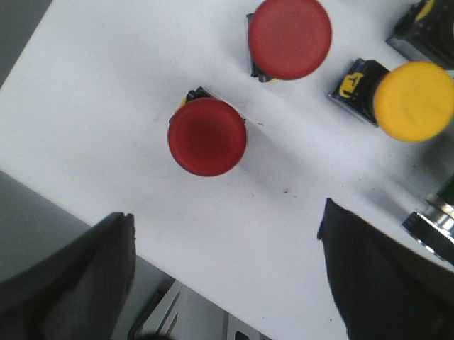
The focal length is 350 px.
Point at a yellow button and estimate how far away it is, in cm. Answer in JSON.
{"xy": [413, 99], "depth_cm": 16.5}
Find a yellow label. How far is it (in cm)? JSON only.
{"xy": [350, 81], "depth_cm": 20.1}
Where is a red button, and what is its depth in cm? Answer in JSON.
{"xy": [291, 33], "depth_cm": 15.5}
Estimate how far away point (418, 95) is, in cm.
16.4
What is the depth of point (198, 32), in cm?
22.6
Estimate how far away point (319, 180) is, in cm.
25.0
